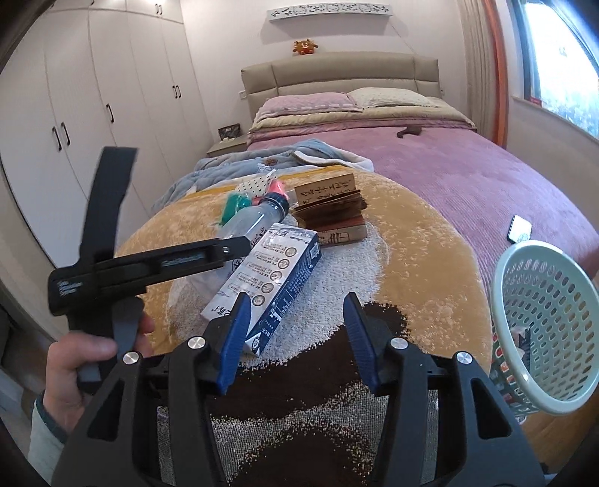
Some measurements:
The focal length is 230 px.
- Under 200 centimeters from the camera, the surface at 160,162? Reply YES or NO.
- YES.
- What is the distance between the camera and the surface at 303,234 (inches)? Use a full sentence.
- Looking through the camera, the surface at 303,234 is about 9.1 inches away.
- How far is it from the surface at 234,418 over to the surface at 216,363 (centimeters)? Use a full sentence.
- From the surface at 234,418 to the surface at 216,363 it is 11.9 centimeters.
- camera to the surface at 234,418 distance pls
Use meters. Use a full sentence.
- Along the camera's viewing axis, the surface at 234,418 is 0.137 meters out.
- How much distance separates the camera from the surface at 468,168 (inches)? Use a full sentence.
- The surface at 468,168 is at a depth of 29.8 inches.
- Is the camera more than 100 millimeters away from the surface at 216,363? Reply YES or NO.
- NO.
